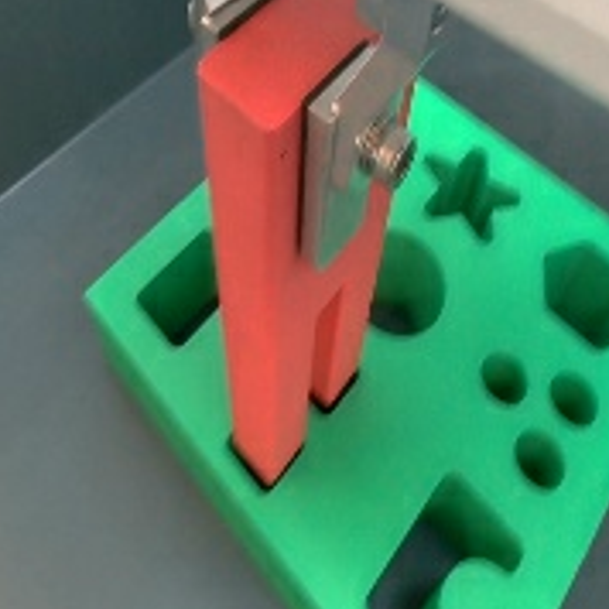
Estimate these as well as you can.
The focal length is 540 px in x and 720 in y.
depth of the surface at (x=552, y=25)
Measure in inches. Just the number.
2.7
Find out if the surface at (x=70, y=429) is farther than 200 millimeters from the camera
Yes.
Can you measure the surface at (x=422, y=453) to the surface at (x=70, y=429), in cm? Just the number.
18.6
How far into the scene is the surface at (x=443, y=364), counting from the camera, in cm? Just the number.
26.0
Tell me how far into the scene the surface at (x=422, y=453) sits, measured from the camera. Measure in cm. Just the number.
24.0
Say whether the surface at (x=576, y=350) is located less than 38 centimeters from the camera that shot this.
Yes.
